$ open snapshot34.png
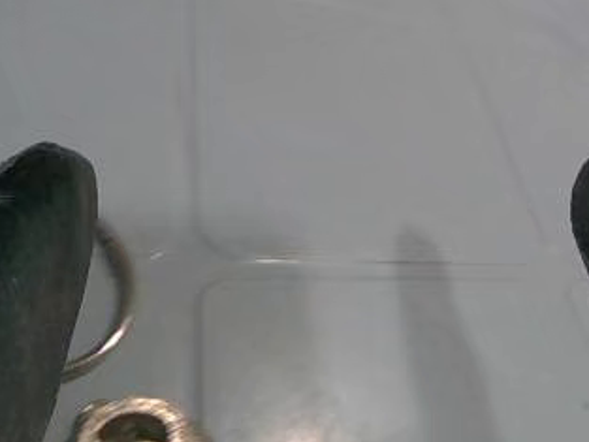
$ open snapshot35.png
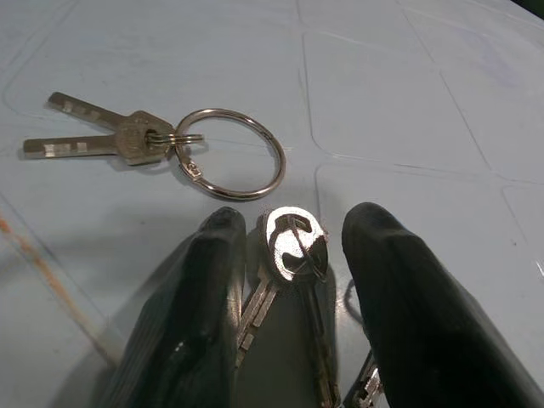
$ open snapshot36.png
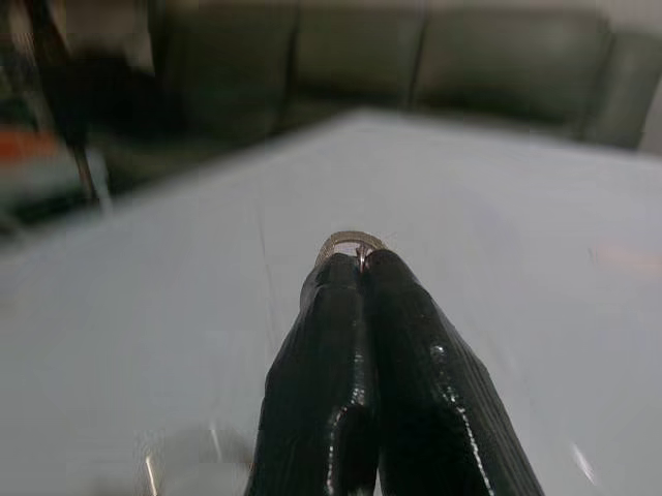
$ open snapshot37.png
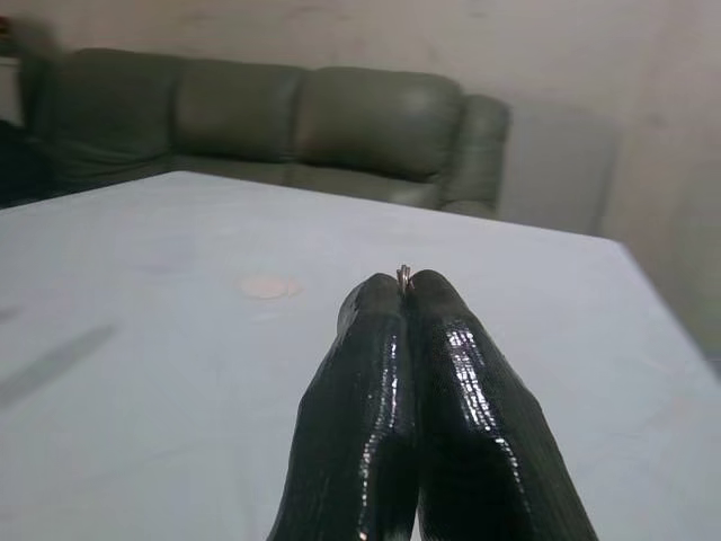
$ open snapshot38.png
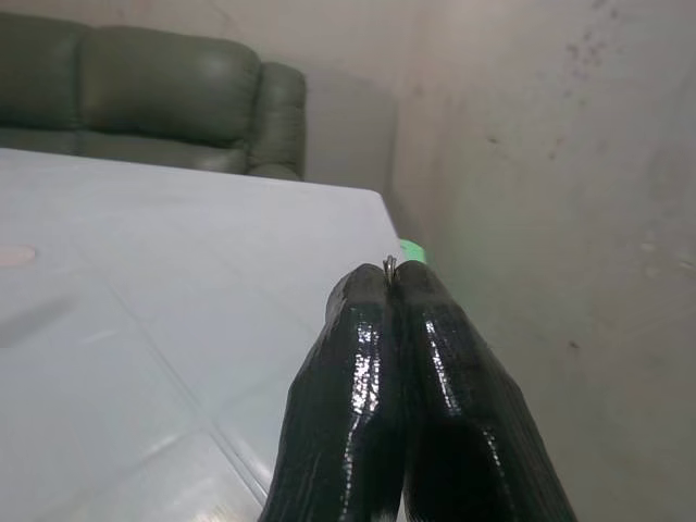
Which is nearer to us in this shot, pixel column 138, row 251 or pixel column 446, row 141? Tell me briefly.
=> Pixel column 138, row 251 is closer to the camera.
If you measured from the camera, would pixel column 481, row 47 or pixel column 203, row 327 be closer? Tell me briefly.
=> Pixel column 203, row 327 is nearer.
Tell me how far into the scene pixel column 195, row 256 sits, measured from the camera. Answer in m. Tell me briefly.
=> 0.423 metres from the camera.
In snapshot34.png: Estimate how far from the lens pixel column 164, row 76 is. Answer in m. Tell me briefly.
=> Somewhere near 0.194 metres.
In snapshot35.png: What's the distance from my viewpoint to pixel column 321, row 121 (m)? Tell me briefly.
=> Close to 0.162 metres.
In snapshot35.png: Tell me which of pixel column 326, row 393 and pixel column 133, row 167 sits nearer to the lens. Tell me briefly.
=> Pixel column 326, row 393 is closer to the camera.
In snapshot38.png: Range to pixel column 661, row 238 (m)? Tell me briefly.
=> 0.410 metres or so.
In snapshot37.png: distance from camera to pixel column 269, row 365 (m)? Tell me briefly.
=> 0.283 metres or so.
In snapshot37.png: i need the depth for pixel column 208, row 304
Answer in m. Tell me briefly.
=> Maybe 0.355 metres.
